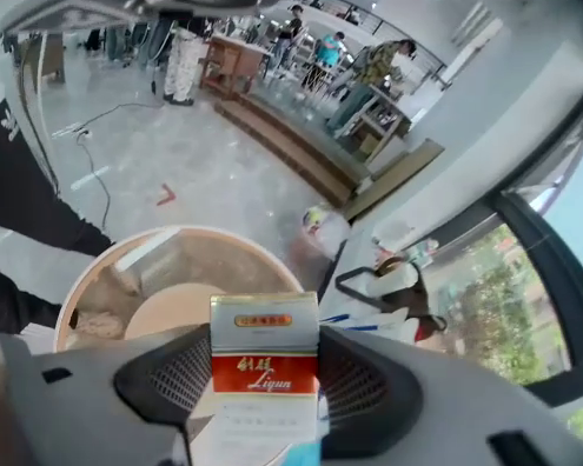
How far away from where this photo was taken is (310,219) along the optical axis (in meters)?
0.929

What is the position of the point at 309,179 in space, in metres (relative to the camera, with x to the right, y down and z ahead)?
(0.175, -0.513, 1.685)

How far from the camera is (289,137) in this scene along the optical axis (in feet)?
5.909

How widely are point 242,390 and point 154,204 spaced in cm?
113.1

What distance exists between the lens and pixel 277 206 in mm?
1330

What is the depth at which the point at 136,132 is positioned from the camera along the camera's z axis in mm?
1030

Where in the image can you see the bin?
(75, 293)

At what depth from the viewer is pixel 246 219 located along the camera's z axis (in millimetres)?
1136

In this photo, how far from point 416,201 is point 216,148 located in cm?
148.9

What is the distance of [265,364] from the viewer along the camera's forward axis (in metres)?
0.090

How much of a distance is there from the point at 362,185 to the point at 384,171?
0.285 meters

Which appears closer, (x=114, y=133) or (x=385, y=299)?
(x=385, y=299)

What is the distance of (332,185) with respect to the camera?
172.2cm

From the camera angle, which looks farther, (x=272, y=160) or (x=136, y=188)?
(x=272, y=160)

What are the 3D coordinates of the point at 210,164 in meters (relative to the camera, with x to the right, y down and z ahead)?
(-0.608, -0.538, 1.226)

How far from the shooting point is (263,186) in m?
1.371

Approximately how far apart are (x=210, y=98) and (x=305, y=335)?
264.4 cm

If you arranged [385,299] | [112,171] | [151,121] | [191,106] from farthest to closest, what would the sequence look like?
[191,106] > [151,121] > [112,171] > [385,299]
